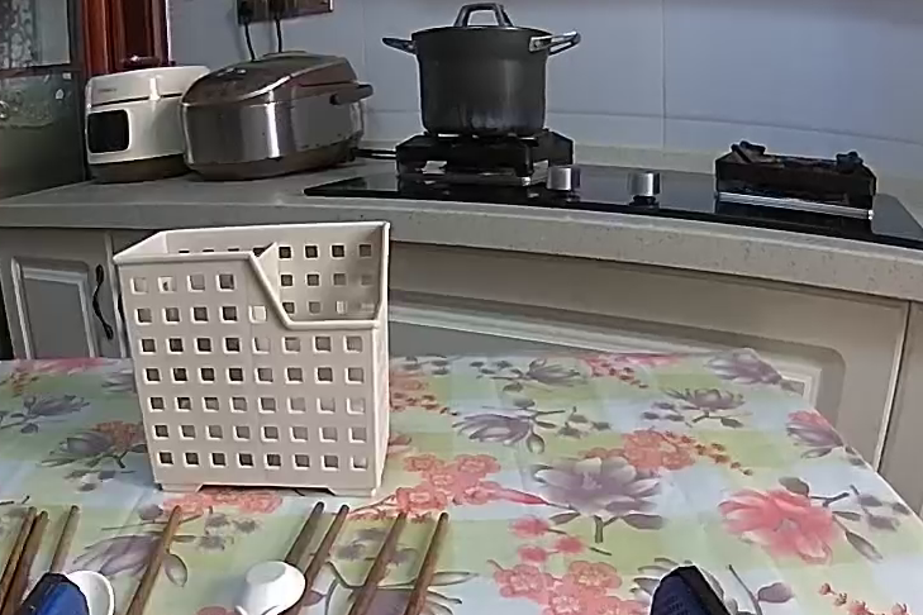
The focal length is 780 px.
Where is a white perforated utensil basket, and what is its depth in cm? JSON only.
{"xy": [256, 333], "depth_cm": 42.7}
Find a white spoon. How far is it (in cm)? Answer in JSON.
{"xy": [277, 583], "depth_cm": 34.0}
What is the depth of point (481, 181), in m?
1.065
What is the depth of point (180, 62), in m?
1.762
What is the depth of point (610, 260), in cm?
80.3
